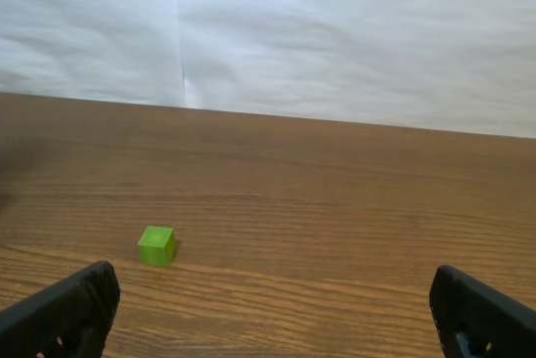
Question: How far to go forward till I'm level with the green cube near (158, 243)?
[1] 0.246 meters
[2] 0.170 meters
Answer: [2] 0.170 meters

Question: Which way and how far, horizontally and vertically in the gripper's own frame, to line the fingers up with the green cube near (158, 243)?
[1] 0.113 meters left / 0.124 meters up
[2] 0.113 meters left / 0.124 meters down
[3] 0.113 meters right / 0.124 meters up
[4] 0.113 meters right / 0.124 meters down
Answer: [2] 0.113 meters left / 0.124 meters down

